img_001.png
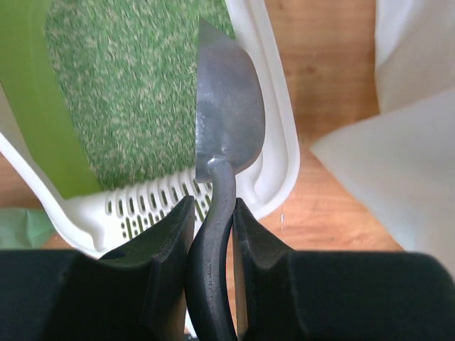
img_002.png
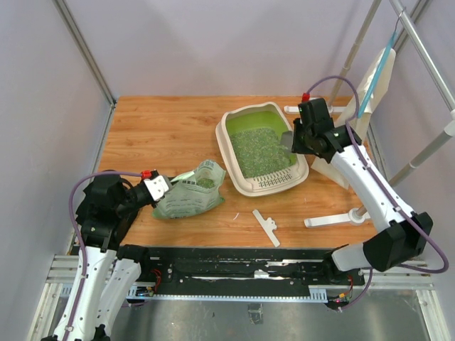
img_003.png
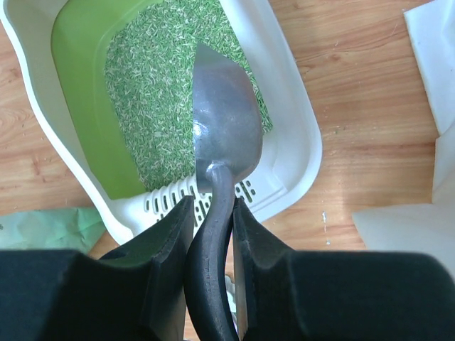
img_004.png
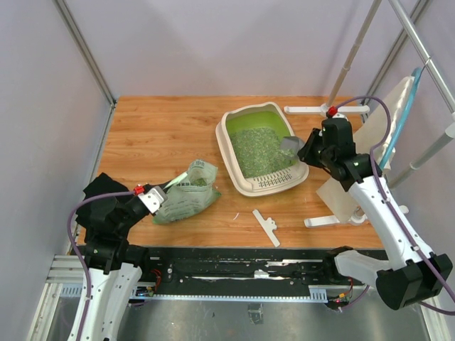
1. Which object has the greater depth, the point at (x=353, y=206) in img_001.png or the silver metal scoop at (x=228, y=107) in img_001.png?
point at (x=353, y=206) in img_001.png
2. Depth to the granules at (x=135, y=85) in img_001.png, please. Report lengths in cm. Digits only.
34.6
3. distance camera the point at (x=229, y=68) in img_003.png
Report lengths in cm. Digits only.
16.1
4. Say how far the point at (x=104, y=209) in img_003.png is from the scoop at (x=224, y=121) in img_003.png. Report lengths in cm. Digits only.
23.3
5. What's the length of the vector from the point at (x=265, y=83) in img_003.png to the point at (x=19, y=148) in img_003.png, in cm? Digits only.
50.3
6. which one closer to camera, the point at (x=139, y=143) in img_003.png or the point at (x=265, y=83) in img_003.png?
point at (x=265, y=83) in img_003.png
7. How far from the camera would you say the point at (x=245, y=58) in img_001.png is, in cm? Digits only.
15.6
